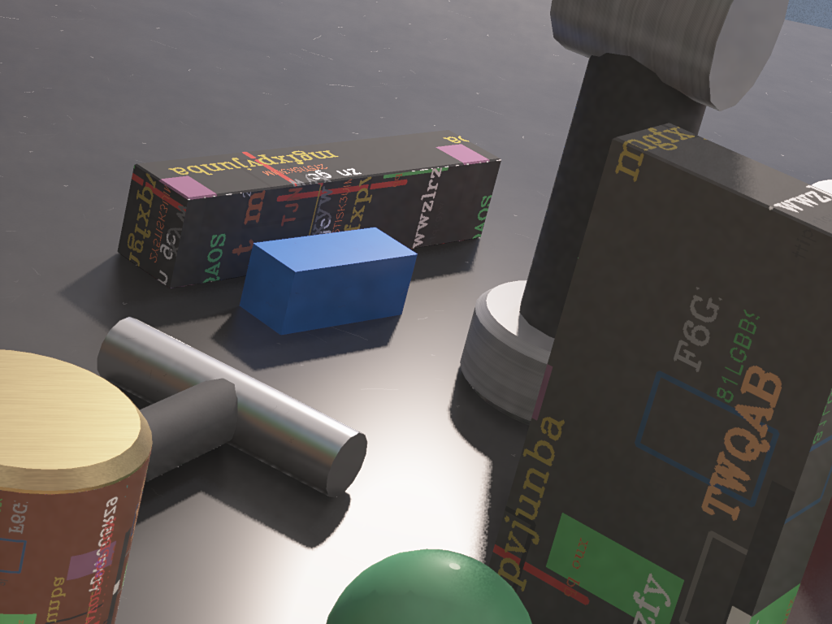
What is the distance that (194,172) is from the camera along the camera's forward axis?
0.943 metres

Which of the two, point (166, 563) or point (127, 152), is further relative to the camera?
point (127, 152)

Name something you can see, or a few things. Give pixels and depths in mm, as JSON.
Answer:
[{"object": "hammer", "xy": [224, 411], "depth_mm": 793}]

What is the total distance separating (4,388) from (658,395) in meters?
0.218

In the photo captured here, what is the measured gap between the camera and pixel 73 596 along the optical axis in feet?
1.853

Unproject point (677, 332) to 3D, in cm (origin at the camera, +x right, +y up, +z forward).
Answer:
(8.3, -0.7, 67.7)

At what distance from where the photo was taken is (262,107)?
118.0cm

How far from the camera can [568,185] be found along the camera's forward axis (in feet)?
2.870

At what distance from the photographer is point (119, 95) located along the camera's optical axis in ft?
3.749

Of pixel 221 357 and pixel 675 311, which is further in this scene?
pixel 221 357

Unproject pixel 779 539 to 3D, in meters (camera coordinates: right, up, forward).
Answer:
(0.115, -0.072, 0.672)

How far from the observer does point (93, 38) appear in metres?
1.219

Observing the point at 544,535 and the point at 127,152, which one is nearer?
the point at 544,535

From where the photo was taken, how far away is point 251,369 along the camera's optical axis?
87.9 cm

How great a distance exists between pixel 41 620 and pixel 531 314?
0.376m

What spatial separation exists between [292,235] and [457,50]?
0.427 meters

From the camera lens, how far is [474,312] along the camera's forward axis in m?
0.911
